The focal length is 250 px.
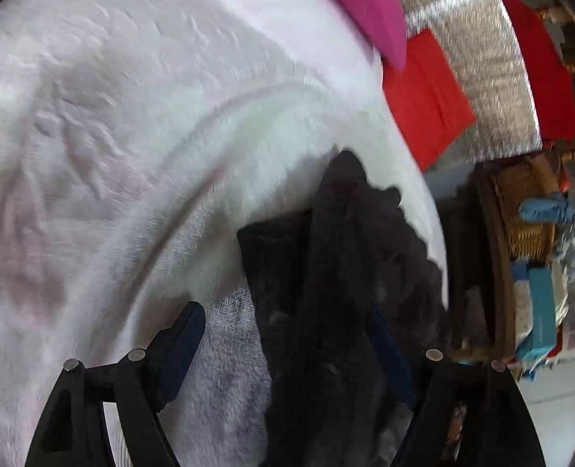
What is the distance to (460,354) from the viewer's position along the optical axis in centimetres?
68.8

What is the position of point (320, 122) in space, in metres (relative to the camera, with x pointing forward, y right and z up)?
(0.246, 0.036, 0.120)

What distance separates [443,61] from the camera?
0.544m

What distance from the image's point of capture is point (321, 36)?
289 millimetres

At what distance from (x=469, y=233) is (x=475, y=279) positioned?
0.812 feet

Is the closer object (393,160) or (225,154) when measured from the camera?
(225,154)

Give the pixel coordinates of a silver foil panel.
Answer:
[482, 83]

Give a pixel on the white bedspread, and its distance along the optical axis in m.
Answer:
(122,144), 0.098 m

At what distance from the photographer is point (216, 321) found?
0.395 ft

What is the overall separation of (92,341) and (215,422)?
8.0 centimetres

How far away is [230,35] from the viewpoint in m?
0.181

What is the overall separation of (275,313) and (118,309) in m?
0.087

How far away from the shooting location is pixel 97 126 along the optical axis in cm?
8.9

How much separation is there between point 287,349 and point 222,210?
0.085 meters

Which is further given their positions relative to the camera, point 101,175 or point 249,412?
point 249,412

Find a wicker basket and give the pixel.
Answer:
(532, 240)

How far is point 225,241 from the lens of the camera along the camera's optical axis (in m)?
0.131

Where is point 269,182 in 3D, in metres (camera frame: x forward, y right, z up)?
(0.169, -0.012, 0.035)

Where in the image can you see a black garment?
(348, 285)

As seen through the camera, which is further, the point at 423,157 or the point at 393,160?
the point at 423,157

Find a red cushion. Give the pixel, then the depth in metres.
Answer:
(425,96), 0.586 metres

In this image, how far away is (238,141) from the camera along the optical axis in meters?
0.150
